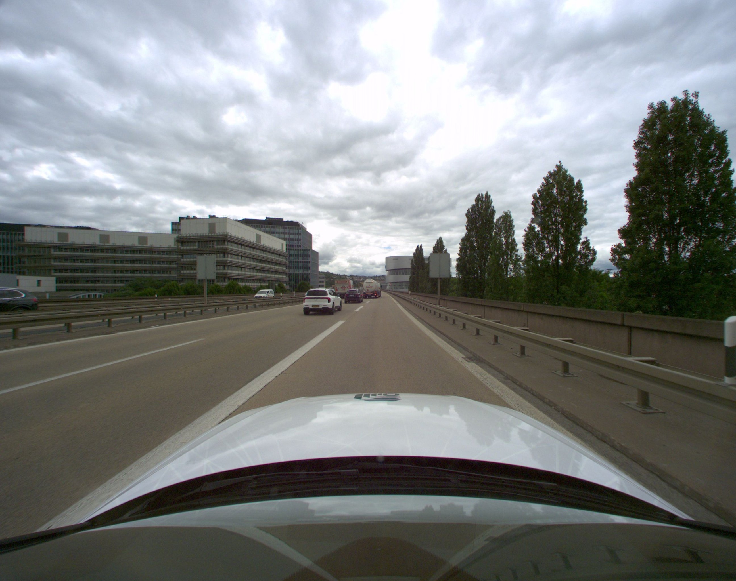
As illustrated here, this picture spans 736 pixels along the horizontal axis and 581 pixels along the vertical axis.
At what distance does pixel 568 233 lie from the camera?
24.2 m

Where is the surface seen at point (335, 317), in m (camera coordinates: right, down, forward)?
(-2.11, 1.57, 15.39)

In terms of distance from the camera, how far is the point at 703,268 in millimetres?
13035

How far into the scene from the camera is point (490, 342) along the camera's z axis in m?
7.35

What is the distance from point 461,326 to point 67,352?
1141 cm

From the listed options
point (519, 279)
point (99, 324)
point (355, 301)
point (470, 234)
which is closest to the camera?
point (99, 324)

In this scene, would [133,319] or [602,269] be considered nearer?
[133,319]

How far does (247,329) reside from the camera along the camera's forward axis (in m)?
10.7

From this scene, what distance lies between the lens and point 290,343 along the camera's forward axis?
7.89 metres

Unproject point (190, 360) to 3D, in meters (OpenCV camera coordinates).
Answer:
(-3.91, 1.51, 5.90)

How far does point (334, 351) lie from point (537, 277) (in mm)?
23982

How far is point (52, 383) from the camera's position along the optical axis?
4.38 metres

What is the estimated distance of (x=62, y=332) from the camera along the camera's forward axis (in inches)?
364

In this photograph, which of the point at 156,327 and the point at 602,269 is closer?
the point at 156,327

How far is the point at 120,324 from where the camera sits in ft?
37.0

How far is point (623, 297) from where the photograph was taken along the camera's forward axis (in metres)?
16.1

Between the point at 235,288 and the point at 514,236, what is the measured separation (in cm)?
5803

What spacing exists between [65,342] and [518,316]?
12951 mm

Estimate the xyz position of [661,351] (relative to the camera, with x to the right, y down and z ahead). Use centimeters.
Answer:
(422, 91, 403)

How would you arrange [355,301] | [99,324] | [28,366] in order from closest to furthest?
[28,366]
[99,324]
[355,301]

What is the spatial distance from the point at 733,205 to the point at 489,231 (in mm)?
30433

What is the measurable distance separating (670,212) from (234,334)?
20.5 meters

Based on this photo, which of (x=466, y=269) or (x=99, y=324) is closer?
(x=99, y=324)
